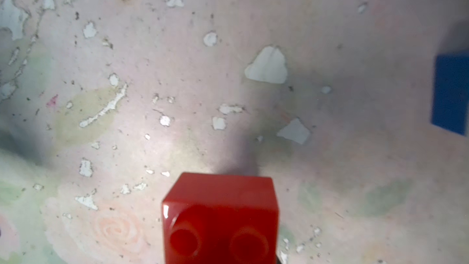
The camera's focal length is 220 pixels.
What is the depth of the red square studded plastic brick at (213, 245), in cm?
6.1
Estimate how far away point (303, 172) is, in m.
0.127
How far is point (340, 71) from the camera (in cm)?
10.9
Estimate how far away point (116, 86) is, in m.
0.124
